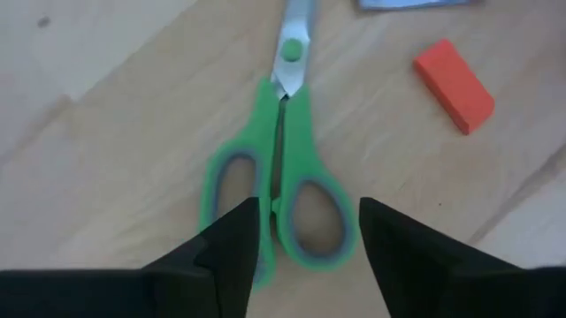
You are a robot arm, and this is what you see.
Input: Cutting away the image from the top down, is the green scissors gone before the orange block seen at (453, 86)?
[A] no [B] yes
Output: A
Input: If a cover slid in from the right edge of the image, would the orange block seen at (453, 86) be hidden after or before the green scissors?
[A] after [B] before
Output: B
Input: A list of the two items meant to run from right to left was accidentally written left to right. Which item heads that mistaken list, the orange block seen at (453, 86) or the green scissors?
[A] the orange block [B] the green scissors
Output: B
